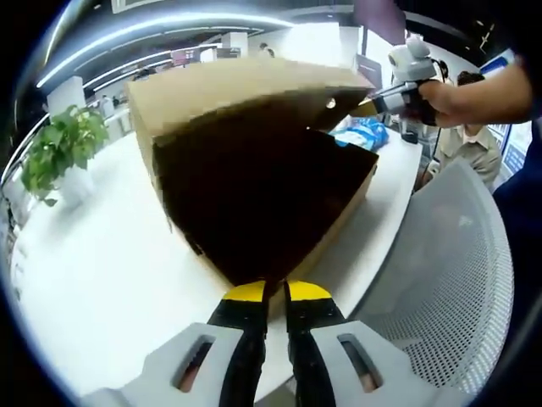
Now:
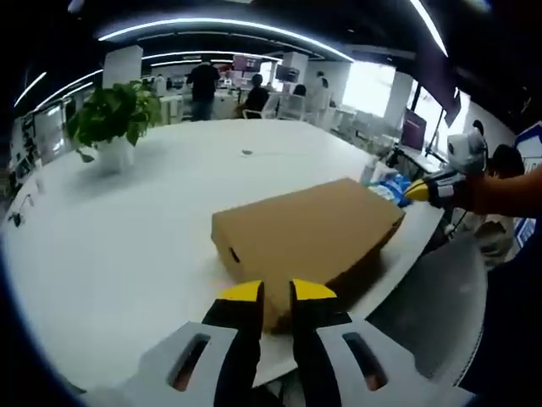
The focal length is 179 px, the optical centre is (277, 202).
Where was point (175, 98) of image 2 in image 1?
[125, 113]
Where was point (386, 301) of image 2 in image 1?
[390, 252]
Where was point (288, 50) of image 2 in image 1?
[225, 32]
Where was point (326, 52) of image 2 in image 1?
[264, 25]
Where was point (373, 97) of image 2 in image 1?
[322, 56]
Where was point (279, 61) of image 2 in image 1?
[219, 45]
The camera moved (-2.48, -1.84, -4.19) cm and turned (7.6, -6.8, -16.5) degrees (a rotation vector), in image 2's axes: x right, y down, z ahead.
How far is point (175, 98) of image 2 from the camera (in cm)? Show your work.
In image 1: (125, 113)
Lens distortion: too large to triangulate
Depth by eye ~ 232.4 cm
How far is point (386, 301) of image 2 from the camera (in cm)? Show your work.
In image 1: (390, 252)
Lens distortion: too large to triangulate
Depth by eye ~ 25.2 cm
